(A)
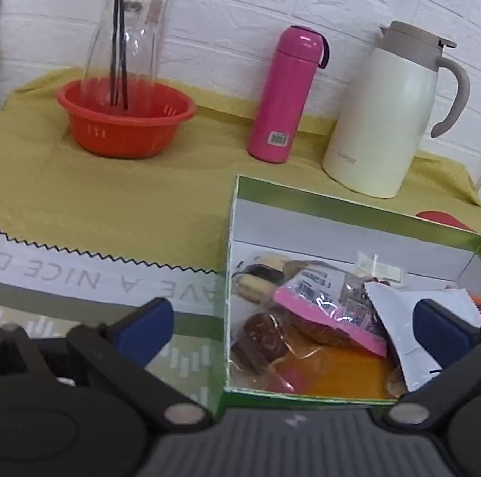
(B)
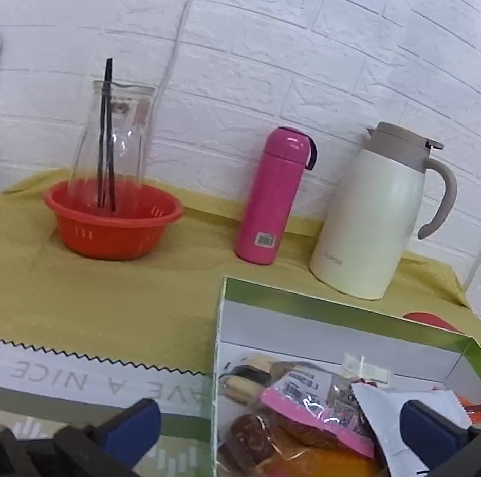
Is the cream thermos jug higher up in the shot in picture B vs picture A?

no

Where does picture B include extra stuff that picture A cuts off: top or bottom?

top

